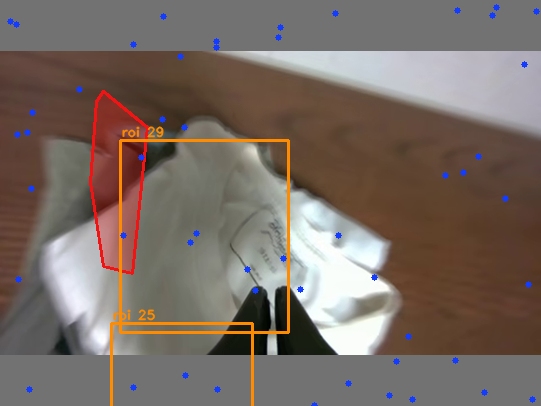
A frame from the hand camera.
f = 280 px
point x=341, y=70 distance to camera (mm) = 427
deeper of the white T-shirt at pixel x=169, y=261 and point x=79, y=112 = point x=79, y=112
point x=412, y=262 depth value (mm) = 382
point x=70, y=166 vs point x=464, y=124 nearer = point x=70, y=166
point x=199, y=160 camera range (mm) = 210
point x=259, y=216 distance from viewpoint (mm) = 208
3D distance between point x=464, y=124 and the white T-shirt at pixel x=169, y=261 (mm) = 556
